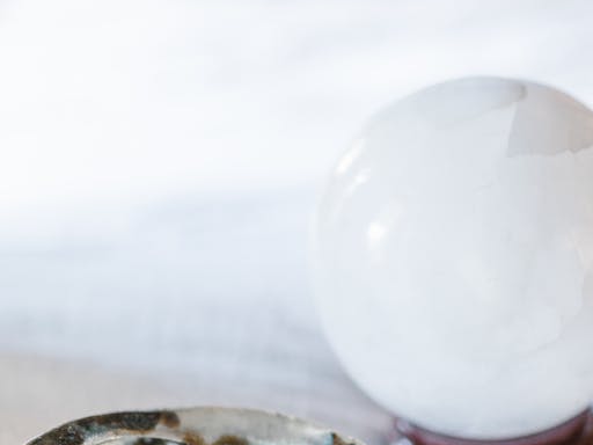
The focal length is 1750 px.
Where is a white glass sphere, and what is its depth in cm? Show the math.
Pixel: (488, 259)
Opposite edges: (461, 436), (512, 80)
Apparent size = √((512 - 461)² + (436 - 80)²) = 360 px
Physical size ≈ 10.1 cm
Distance = focal length × physical size / apparent size = 1750 × 10.1 / 360 = 49.1 cm
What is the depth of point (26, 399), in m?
0.56
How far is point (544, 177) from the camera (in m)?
0.48
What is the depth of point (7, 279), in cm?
64.6
